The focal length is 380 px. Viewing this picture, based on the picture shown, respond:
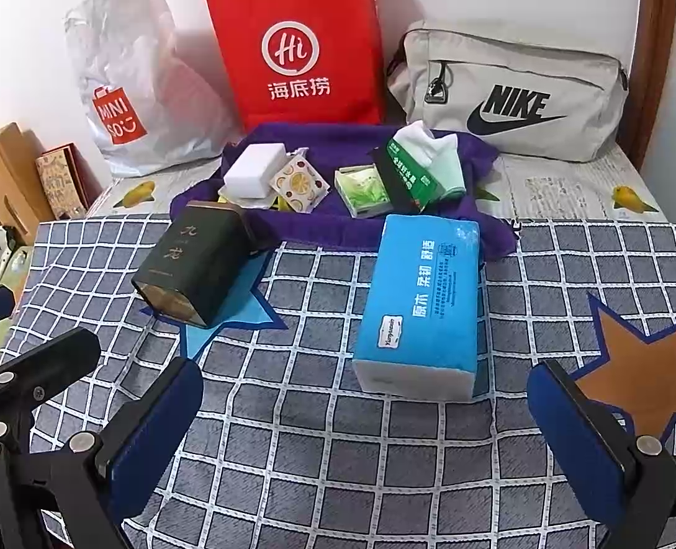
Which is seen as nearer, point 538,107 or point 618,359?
point 618,359

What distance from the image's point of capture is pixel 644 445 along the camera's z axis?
0.191 ft

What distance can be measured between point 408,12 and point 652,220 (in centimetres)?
49.3

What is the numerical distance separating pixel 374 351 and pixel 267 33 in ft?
1.49

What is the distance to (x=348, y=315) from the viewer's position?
355mm

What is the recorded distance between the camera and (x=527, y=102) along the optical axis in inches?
17.06

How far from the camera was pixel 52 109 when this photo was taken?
695 mm

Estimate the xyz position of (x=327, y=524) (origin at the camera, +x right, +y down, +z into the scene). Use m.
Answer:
(-0.011, 0.182, 0.235)

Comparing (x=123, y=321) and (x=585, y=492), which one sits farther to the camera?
(x=123, y=321)

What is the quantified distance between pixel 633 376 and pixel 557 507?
0.452ft

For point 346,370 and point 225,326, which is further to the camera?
point 225,326

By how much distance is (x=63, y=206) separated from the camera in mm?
844

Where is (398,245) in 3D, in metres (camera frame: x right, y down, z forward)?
(0.052, -0.025, 0.326)

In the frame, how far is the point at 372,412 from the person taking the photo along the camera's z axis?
28.8 centimetres

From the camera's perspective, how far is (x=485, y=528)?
0.20 m

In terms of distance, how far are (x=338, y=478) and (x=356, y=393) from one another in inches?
2.85

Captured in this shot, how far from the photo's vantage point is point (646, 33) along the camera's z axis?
40.1 centimetres

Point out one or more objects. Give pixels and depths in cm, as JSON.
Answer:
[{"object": "white sponge", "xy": [254, 164], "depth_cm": 43.2}, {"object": "blue tissue pack", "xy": [423, 304], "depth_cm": 27.9}, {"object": "small green packet", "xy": [362, 190], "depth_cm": 43.4}, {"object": "dark tin", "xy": [190, 260], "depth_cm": 34.7}, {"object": "green tissue pack", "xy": [420, 168], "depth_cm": 42.2}, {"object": "purple towel", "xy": [358, 226], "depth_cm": 38.5}]
